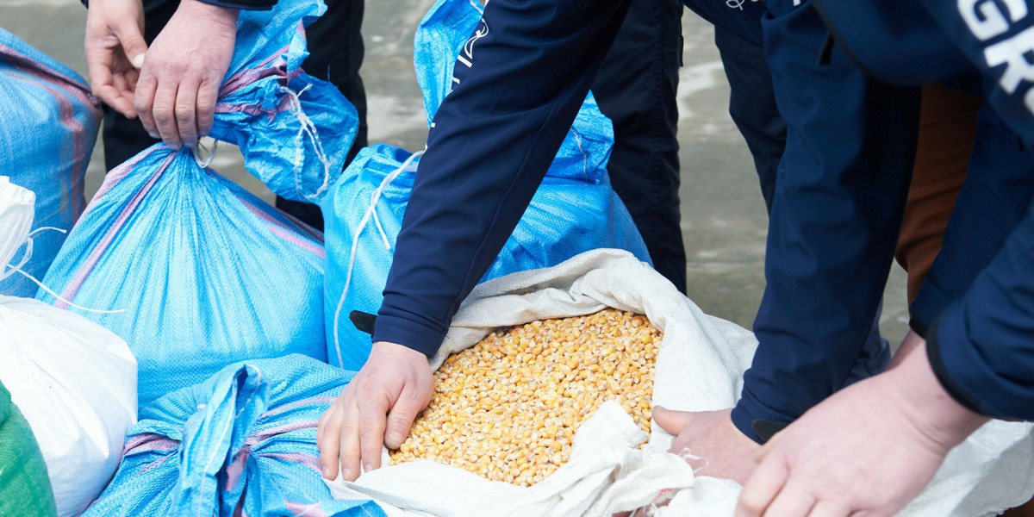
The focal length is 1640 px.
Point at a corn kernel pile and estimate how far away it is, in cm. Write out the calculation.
Location: (533, 394)
Edges: (393, 458), (660, 336)
Apparent size = √((660 - 393)² + (458 - 336)²) = 294 px
True size ≈ 29.0 cm
Distance from the camera = focal length × true size / apparent size = 1640 × 29.0 / 294 = 161.8 cm
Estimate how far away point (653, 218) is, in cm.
234.9
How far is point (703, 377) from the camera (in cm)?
155.2
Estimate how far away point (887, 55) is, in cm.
123.8
